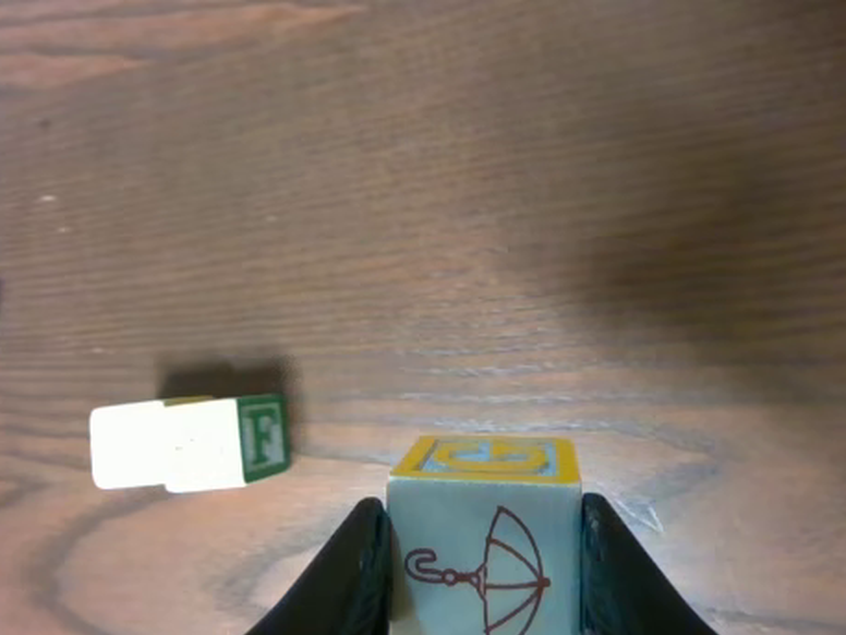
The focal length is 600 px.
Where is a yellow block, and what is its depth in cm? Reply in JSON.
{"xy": [447, 458], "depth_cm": 9.8}
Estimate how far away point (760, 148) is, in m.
0.194
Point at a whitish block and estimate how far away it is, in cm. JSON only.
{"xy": [484, 490], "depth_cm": 8.6}
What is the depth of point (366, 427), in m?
0.223
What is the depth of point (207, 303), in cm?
24.4
